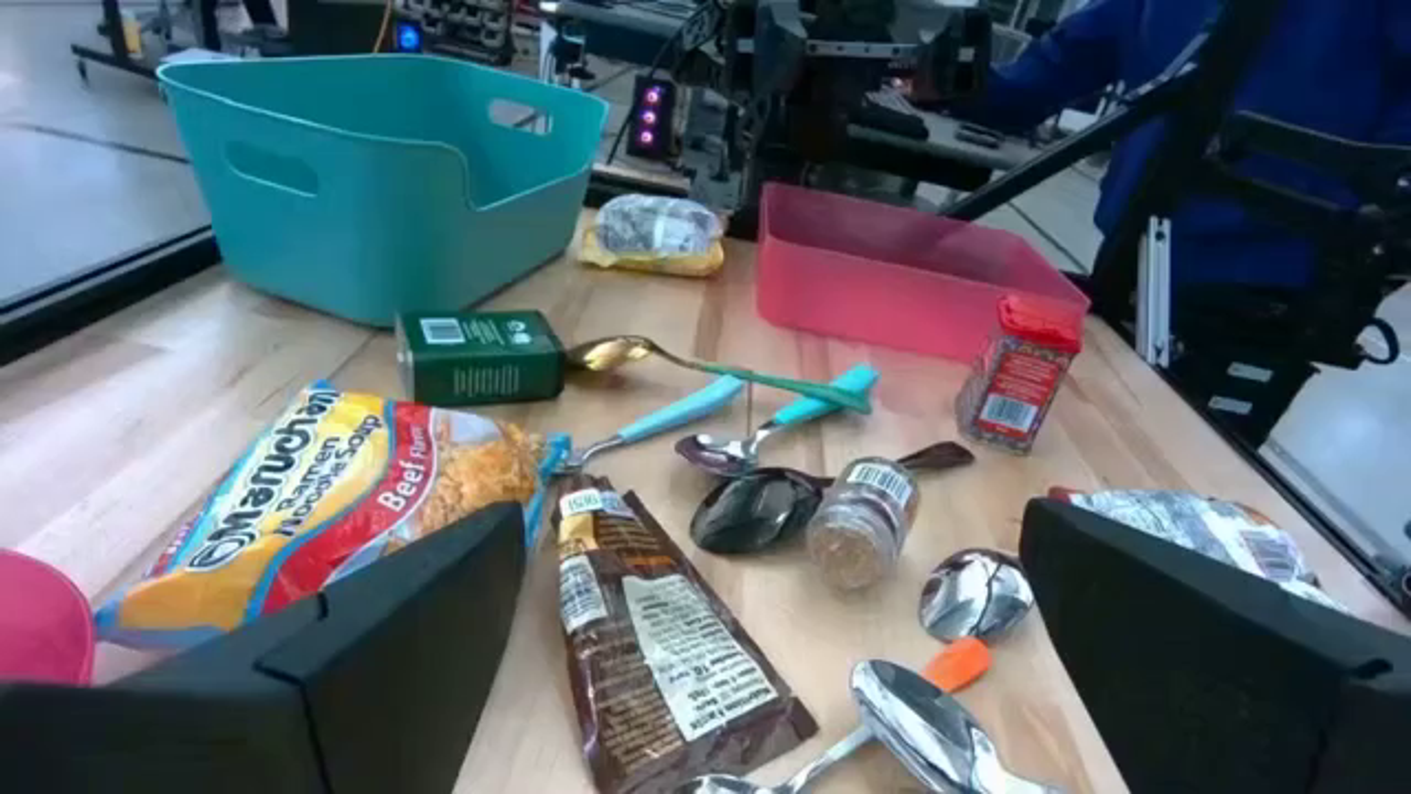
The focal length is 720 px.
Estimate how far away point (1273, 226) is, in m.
0.704
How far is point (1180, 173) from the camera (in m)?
0.669
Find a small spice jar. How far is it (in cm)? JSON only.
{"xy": [865, 517], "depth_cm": 30.5}
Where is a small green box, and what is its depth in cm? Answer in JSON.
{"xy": [477, 356], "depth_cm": 36.9}
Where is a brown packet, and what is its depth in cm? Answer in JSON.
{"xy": [688, 706], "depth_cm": 24.6}
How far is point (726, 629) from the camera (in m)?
0.276
